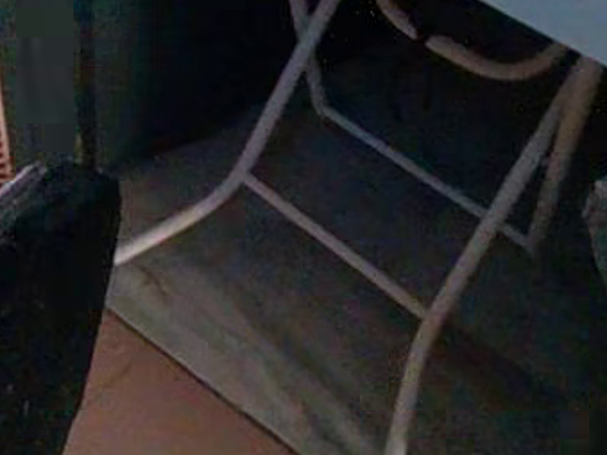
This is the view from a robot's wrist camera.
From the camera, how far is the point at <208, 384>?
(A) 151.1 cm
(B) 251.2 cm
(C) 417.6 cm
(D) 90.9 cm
D

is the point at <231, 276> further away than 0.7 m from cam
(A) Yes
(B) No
A

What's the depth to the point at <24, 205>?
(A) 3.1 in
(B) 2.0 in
A

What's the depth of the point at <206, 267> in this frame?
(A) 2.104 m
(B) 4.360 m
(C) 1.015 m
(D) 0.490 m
C

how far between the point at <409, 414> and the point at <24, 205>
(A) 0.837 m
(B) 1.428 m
A

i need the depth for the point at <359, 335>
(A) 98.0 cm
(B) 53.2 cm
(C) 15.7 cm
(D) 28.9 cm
A

